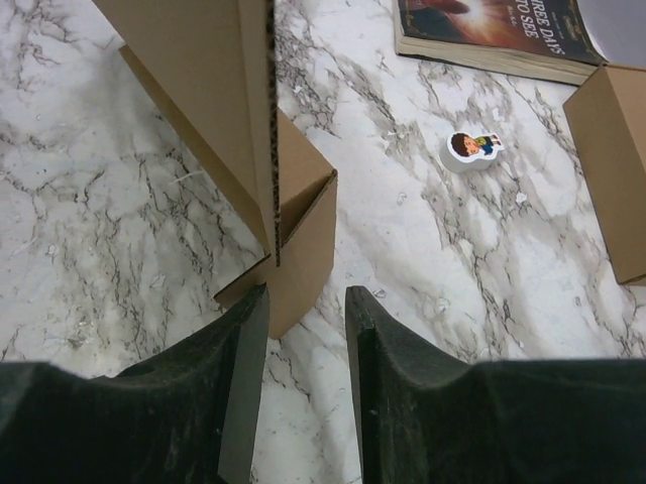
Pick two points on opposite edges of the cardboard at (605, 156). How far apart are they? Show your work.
True size ≈ 14.8 cm
Edge pixels: (605, 66), (605, 241)
Size in pixels = 241 − 66 = 175 px
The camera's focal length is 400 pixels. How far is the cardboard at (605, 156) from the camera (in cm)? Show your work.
Distance from the camera = focal length × true size / size in pixels = 400 × 14.8 / 175 = 33.8 cm
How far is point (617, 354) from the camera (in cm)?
28.1
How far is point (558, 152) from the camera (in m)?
0.351
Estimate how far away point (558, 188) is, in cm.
33.4
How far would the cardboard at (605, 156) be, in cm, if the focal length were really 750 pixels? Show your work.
Distance from the camera = focal length × true size / size in pixels = 750 × 14.8 / 175 = 63.4 cm
